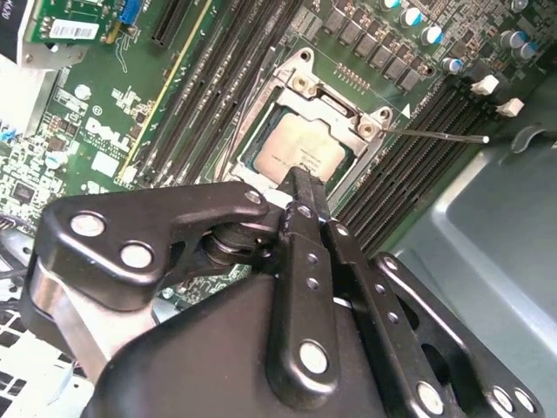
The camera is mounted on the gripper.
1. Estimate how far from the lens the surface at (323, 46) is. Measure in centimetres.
18.5 cm
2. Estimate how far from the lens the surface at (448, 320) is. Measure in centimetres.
10.2 cm
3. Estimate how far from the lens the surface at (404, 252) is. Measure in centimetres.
22.6 cm
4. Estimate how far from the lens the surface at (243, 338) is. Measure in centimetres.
6.8 cm
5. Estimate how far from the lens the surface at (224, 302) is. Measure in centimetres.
7.4 cm
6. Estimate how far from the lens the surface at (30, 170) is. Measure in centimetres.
21.0 cm
